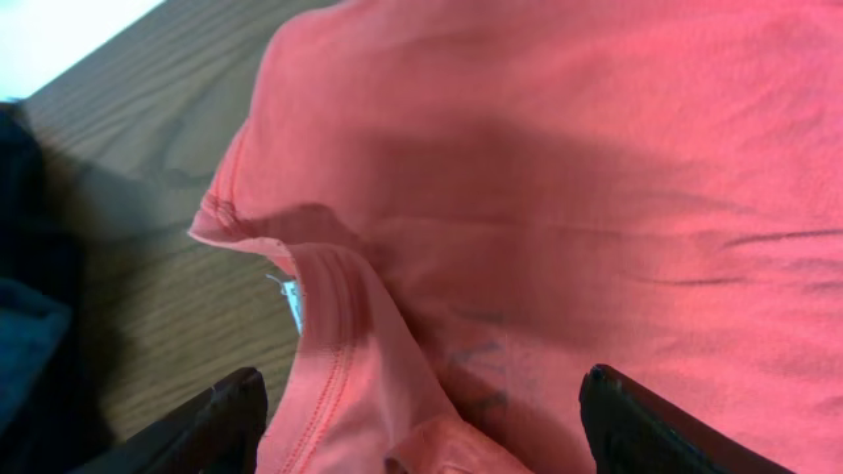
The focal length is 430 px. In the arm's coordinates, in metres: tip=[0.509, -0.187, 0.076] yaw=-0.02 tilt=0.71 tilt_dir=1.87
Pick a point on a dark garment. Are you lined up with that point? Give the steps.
Dark garment: pixel (54, 433)
Going straight down, the gripper lands at: (474, 362)
Gap right in the picture ≈ -0.190 m
Gap up in the picture ≈ -0.035 m
Picture right, in the arm's axes = (cos(yaw), sin(yaw)) = (cos(-0.02), sin(-0.02)) = (1.000, -0.020)
Picture up, in the arm's axes = (-sin(yaw), cos(yaw)) = (0.020, 1.000)
Move = gap right × picture right + gap up × picture up = -0.190 × (1.000, -0.020) + (-0.035) × (0.020, 1.000) = (-0.191, -0.031) m
Target = tip + move = (0.509, -0.187) + (-0.191, -0.031) = (0.318, -0.218) m
Length of the move = √((-0.191)² + (-0.031)²) = 0.193 m
Lined up (within 0.02 m)? 0.193 ≥ 0.02, so no
